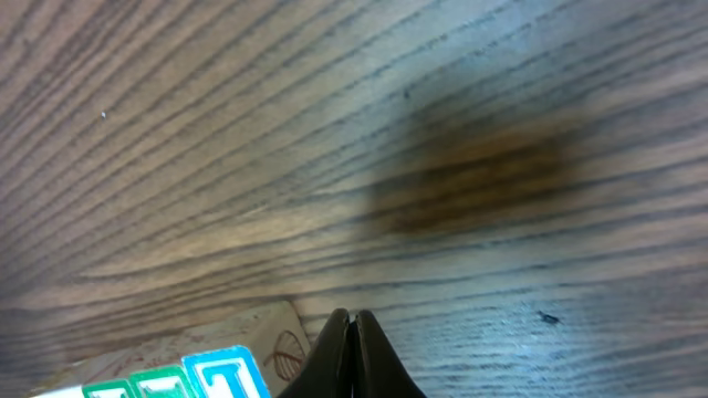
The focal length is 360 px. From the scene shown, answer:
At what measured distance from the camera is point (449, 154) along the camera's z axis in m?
0.109

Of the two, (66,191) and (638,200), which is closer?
(638,200)

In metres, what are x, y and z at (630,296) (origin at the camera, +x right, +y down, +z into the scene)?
(0.080, 0.029, 0.102)

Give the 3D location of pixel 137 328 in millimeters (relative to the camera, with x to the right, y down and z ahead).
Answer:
(-102, 63, 171)

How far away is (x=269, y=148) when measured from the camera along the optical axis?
0.127 m

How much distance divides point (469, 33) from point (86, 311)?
0.696 ft

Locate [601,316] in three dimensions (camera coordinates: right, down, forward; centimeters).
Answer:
(7.4, 3.6, 10.6)

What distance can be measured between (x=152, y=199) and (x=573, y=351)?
16.4cm

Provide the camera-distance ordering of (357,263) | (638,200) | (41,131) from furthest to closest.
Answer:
1. (41,131)
2. (357,263)
3. (638,200)

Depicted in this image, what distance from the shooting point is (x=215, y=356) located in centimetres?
11.5

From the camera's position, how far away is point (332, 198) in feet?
0.407

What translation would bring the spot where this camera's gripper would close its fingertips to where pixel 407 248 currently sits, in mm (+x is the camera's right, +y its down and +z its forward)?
(19, -18, 25)

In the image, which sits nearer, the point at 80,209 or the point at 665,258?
the point at 665,258

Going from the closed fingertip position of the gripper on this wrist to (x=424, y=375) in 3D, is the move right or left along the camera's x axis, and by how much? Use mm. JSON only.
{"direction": "right", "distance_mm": 27}

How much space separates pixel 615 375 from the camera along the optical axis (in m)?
0.108

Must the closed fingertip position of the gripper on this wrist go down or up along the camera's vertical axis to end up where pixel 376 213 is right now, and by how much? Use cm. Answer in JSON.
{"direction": "up", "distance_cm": 2.9}

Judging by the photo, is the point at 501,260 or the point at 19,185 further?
the point at 19,185

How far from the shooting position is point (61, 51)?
0.482 ft

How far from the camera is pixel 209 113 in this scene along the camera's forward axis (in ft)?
0.432

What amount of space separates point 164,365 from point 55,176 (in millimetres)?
107

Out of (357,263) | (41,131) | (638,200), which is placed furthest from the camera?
(41,131)

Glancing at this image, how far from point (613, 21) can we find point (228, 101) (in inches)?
4.60

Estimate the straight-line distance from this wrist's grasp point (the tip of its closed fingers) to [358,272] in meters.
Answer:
0.034

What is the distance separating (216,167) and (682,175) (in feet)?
0.472

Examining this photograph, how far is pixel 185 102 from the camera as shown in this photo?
134 mm

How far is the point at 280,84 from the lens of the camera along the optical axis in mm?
120

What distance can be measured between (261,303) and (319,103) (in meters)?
0.082
